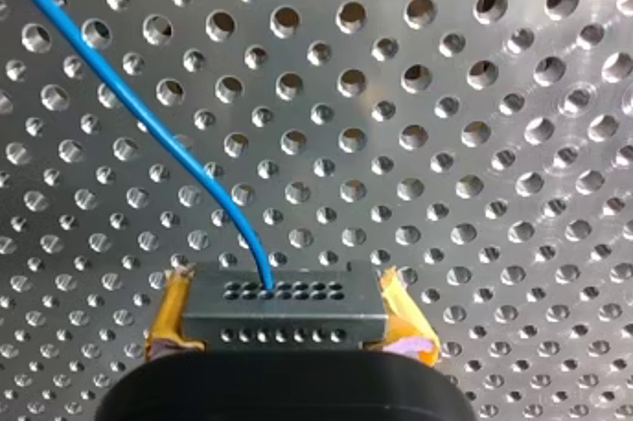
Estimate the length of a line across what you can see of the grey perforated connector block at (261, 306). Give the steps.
Real span ≈ 4.0 cm
Opposite edges: (186, 306), (383, 306)
Span in pixels = 383 - 186 = 197 px
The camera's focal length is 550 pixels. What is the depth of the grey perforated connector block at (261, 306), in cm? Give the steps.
Depth = focal length * real span / span in pixels = 550 * 4.0 / 197 = 11.2 cm
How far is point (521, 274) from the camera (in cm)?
21.7
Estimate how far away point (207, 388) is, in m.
0.077
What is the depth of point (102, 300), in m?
0.243
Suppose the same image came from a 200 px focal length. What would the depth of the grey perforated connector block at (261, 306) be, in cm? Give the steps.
Depth = focal length * real span / span in pixels = 200 * 4.0 / 197 = 4.1 cm
